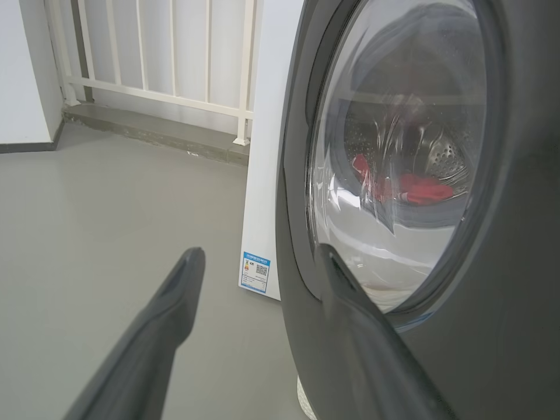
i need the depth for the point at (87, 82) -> ~1291 mm
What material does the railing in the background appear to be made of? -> Painted metal
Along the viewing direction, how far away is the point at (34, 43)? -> ~1042 mm
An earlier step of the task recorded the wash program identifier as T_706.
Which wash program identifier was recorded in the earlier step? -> T_706
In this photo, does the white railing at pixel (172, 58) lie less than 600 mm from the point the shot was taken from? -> no
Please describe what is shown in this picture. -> Two dark gripper fingers extend toward a front-loading washing machine with a clear round door and something red visible through it, beside a grey floor and a white railing.
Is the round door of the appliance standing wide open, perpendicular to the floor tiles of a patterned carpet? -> No, there is no patterned carpet.
